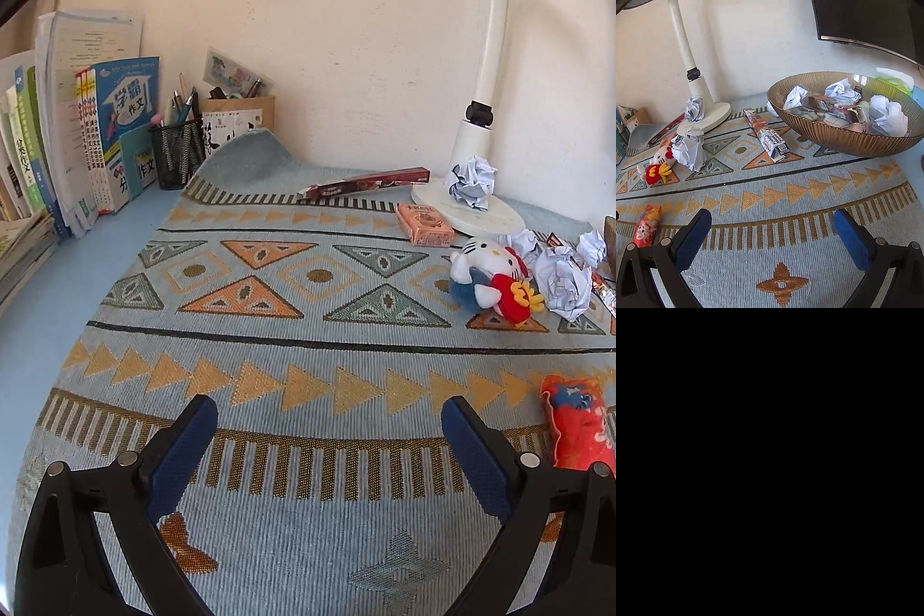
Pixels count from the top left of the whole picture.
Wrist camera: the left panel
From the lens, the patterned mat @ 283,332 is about 0.177 meters away.
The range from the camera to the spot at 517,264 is 0.186 meters.
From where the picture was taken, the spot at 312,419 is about 0.137 meters away.
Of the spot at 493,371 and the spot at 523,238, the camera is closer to the spot at 493,371.
